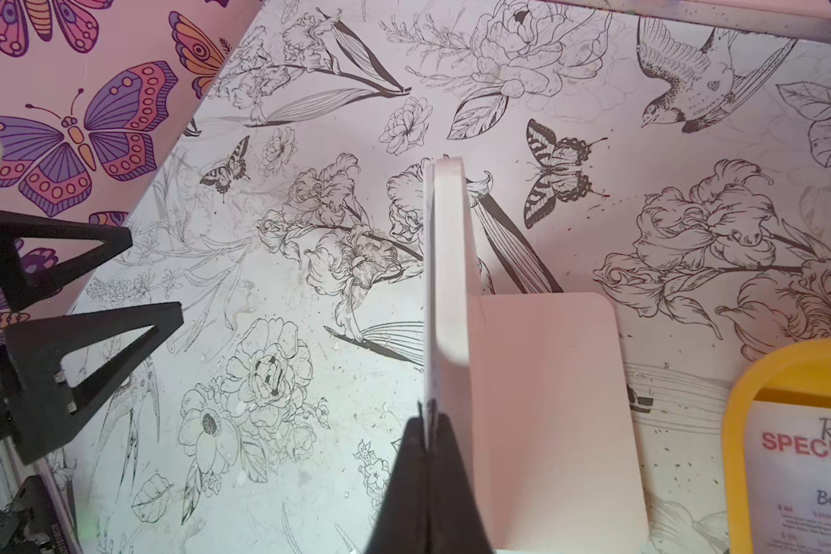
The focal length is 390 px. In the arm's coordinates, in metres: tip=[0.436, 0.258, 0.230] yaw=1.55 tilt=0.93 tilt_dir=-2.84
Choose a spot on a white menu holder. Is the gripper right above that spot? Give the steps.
White menu holder: pixel (570, 421)
Going straight down, the gripper lands at: (542, 414)
Error right in the image ≈ 0.019 m
Error up in the image ≈ -0.004 m
Image right, in the arm's axes = (cos(yaw), sin(yaw)) = (cos(1.55), sin(1.55)) = (0.021, 1.000)
Image up, in the arm's axes = (-sin(yaw), cos(yaw)) = (-1.000, 0.021)
Move = error right × image right + error up × image up = 0.019 × (0.021, 1.000) + (-0.004) × (-1.000, 0.021) = (0.004, 0.019) m
Goal = tip + move = (0.436, 0.258) + (0.004, 0.019) = (0.440, 0.277) m
Distance to move = √(0.004² + 0.019²) = 0.019 m
Lined up (within 0.02 m)? 0.019 < 0.02, so yes
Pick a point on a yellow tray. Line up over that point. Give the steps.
Yellow tray: pixel (813, 376)
Going straight down, the gripper lands at: (542, 414)
Error right in the image ≈ 0.147 m
Error up in the image ≈ 0.021 m
Image right, in the arm's axes = (cos(yaw), sin(yaw)) = (cos(1.55), sin(1.55)) = (0.021, 1.000)
Image up, in the arm's axes = (-sin(yaw), cos(yaw)) = (-1.000, 0.021)
Move = error right × image right + error up × image up = 0.147 × (0.021, 1.000) + 0.021 × (-1.000, 0.021) = (-0.018, 0.147) m
Goal = tip + move = (0.436, 0.258) + (-0.018, 0.147) = (0.418, 0.405) m
Distance to move = √((-0.018)² + 0.147²) = 0.148 m
Lined up before the move (within 0.02 m)? 0.148 ≥ 0.02, so no
